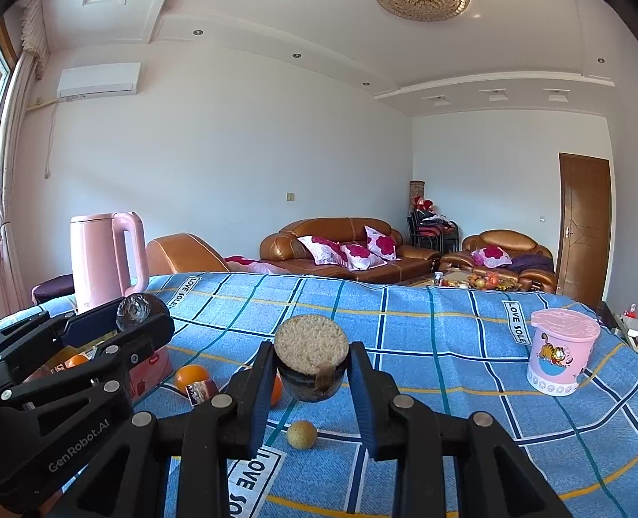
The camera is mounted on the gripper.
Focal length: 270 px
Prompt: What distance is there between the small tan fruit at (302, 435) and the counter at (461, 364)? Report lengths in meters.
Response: Roughly 0.224 m.

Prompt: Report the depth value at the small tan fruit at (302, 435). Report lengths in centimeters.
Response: Its depth is about 18.0 cm.

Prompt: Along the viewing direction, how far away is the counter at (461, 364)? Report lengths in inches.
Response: 11.5 in.

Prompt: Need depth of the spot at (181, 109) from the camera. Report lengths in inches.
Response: Roughly 80.1 in from the viewpoint.

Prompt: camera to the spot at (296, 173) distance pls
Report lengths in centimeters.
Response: Close to 295.9 cm.

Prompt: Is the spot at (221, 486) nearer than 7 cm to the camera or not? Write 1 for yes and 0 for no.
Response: 1

